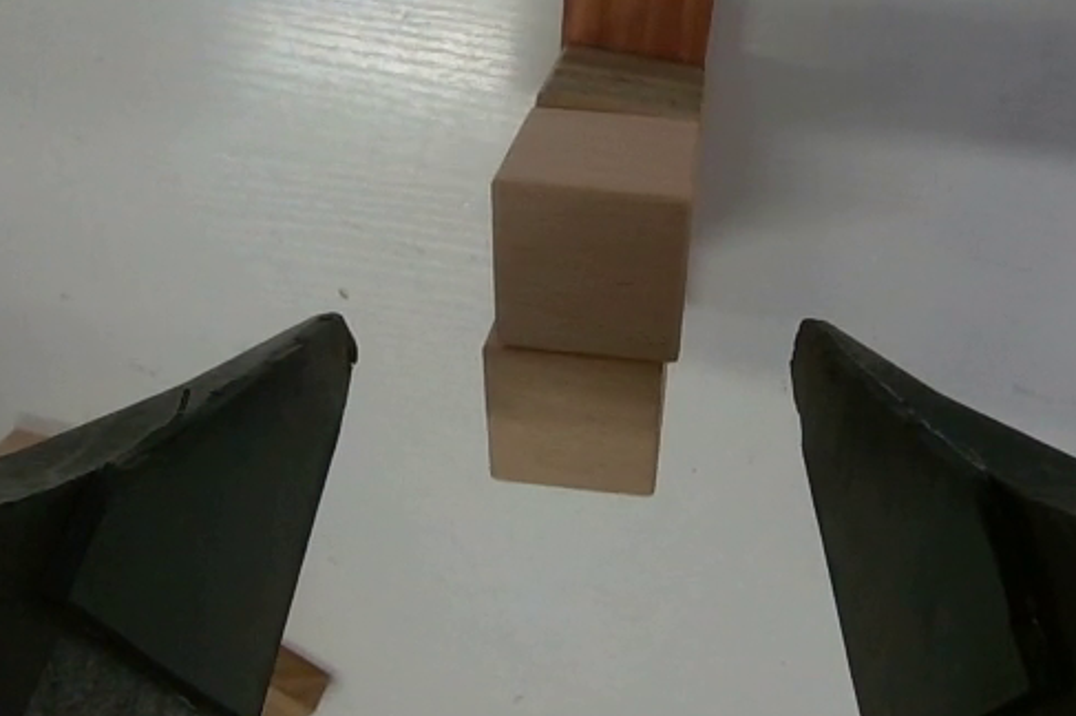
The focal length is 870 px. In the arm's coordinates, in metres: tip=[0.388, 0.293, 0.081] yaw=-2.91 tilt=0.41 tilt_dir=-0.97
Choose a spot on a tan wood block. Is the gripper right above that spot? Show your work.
Tan wood block: pixel (573, 418)
Where the gripper would land: (568, 340)
Error right in the picture ≈ 0.003 m
Error up in the picture ≈ -0.010 m
Picture right, in the arm's axes = (cos(yaw), sin(yaw)) = (cos(-2.91), sin(-2.91)) = (-0.973, -0.230)
Picture up, in the arm's axes = (-sin(yaw), cos(yaw)) = (0.230, -0.973)
Move = error right × picture right + error up × picture up = 0.003 × (-0.973, -0.230) + (-0.010) × (0.230, -0.973) = (-0.005, 0.009) m
New position = tip + move = (0.388, 0.293) + (-0.005, 0.009) = (0.383, 0.302) m
Distance to move = √((-0.005)² + 0.009²) = 0.010 m
Lined up (within 0.02 m)? 0.010 < 0.02, so yes
